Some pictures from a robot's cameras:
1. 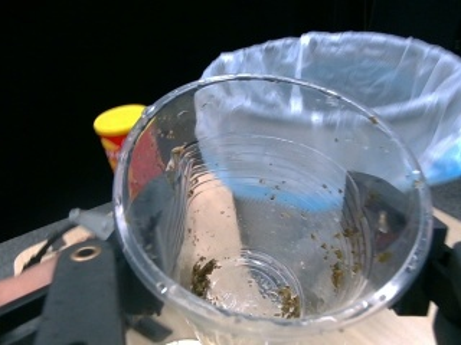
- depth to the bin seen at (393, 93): 35 cm
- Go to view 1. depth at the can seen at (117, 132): 39 cm
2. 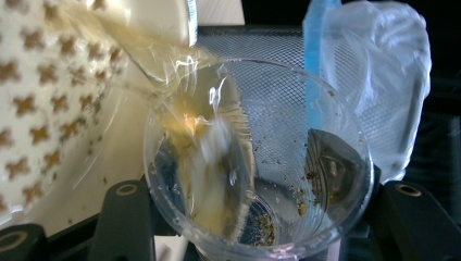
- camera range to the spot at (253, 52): 26 cm
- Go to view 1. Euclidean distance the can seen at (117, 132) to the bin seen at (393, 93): 33 cm
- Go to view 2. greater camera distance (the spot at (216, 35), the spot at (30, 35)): the spot at (216, 35)
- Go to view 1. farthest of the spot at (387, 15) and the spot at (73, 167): the spot at (387, 15)
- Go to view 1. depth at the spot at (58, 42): 69 cm
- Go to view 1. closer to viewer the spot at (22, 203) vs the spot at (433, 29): the spot at (22, 203)
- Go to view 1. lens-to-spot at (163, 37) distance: 79 cm
